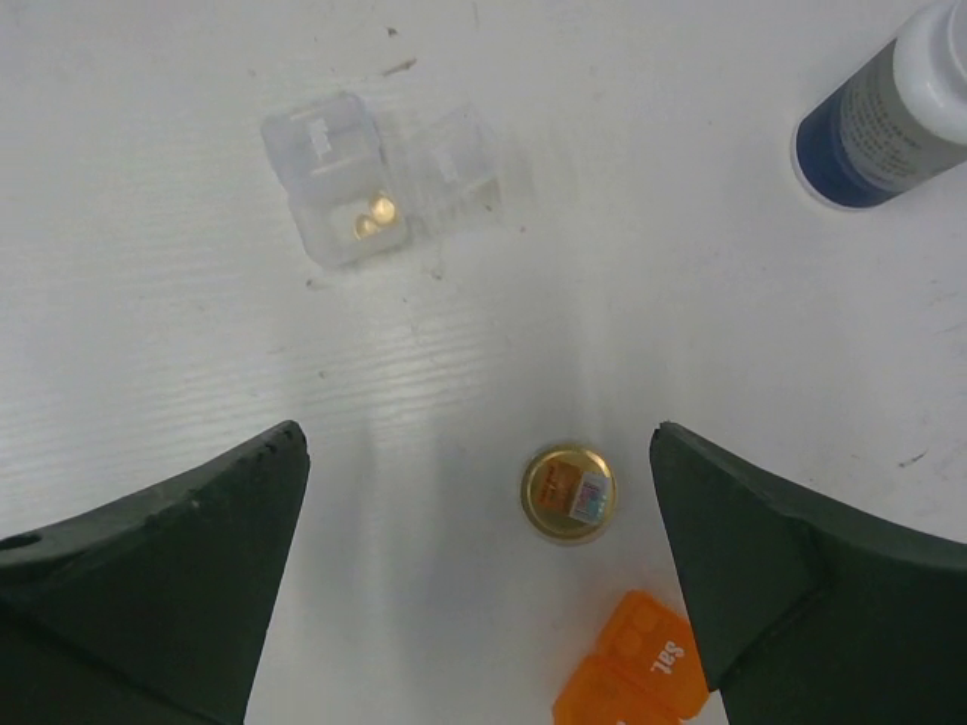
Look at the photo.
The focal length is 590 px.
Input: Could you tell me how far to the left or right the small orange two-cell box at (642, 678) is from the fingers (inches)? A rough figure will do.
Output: Estimate: 2 in to the right.
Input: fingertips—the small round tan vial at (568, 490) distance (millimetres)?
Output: It measures 78 mm.
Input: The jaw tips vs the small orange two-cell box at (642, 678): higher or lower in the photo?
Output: The jaw tips are higher in the photo.
